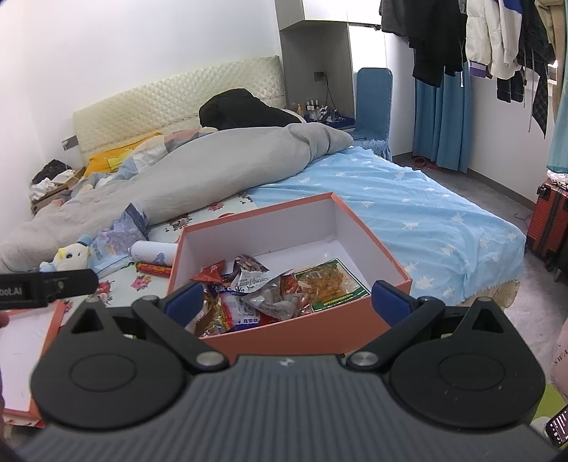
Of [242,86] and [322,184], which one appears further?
[242,86]

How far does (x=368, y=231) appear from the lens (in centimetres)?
42.6

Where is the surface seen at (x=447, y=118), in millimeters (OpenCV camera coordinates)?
(1394, -872, 1883)

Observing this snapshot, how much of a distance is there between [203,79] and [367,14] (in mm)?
1418

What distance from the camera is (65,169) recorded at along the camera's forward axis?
162.0 cm

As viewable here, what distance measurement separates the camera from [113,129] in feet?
5.540

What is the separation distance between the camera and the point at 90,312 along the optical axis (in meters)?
0.066

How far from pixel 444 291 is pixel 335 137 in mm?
824

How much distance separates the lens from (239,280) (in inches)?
18.62

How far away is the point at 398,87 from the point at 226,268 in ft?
7.283

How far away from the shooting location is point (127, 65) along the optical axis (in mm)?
1574

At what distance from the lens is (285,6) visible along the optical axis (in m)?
1.582

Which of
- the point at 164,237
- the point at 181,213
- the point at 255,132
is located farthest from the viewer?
the point at 255,132

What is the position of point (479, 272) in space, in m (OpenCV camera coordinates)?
(0.416, 0.118, 0.456)

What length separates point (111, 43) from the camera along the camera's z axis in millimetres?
1427

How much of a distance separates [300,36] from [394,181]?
5.886 ft

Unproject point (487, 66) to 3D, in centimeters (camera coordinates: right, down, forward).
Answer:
(84.3, -64.2, 72.5)

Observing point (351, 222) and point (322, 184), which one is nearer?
point (351, 222)

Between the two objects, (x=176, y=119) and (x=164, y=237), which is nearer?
(x=164, y=237)

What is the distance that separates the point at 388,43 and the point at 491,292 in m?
2.135

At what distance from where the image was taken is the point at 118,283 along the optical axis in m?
0.563

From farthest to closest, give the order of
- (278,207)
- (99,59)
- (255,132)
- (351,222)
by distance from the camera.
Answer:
(99,59) > (255,132) > (278,207) > (351,222)

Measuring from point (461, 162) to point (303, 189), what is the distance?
1944mm
